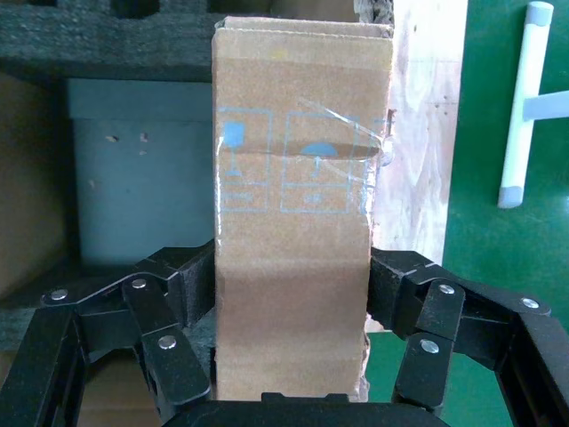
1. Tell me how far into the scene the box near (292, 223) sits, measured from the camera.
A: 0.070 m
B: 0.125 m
B: 0.125 m
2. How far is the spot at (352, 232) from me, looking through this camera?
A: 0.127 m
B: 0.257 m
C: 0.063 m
A: 0.127 m
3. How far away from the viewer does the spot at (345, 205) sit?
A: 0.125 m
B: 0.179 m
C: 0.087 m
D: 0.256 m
A: 0.125 m
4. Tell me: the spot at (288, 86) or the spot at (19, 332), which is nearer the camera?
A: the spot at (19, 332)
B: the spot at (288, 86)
B: the spot at (288, 86)
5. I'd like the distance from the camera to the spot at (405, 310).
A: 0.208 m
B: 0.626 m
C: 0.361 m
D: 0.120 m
D: 0.120 m
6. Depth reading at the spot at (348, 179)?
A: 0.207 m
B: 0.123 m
B: 0.123 m
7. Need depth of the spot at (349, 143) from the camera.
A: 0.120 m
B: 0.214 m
A: 0.120 m
